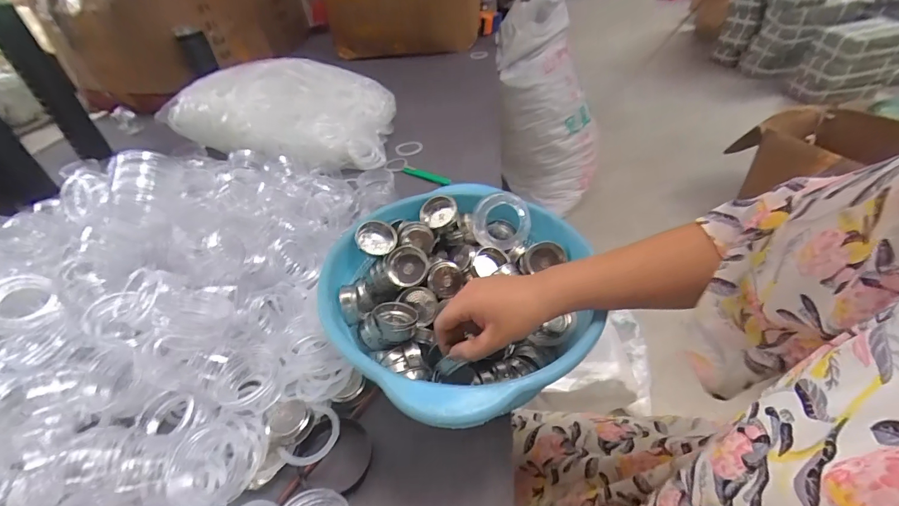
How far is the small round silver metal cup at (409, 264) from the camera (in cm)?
45.8
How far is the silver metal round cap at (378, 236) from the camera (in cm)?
46.5
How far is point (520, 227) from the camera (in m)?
0.481
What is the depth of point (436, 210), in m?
0.495
